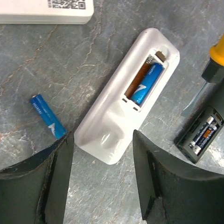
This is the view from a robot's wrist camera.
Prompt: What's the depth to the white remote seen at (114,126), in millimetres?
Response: 168

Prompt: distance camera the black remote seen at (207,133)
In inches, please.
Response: 8.6

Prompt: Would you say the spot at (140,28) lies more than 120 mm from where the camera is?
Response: yes

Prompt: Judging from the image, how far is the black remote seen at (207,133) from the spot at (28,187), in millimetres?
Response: 211

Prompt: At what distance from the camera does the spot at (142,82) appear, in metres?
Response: 0.169

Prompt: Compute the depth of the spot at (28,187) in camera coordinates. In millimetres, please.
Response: 60

